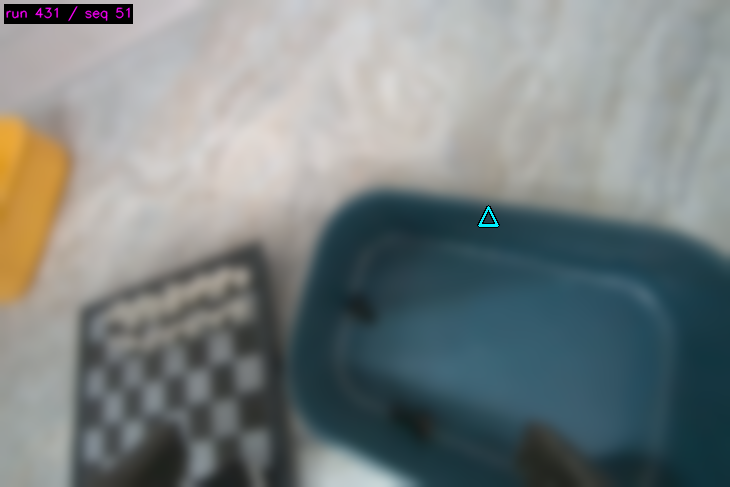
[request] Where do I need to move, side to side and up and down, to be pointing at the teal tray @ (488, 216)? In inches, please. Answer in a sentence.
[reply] Aligning the claw with the teal tray @ (488, 216) in the gripper frame takes 3.7 in to the right and 0.0 in up.
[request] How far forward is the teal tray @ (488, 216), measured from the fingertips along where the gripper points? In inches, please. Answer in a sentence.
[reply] The approach-axis offset between the TCP and the teal tray @ (488, 216) is 5.9 in.
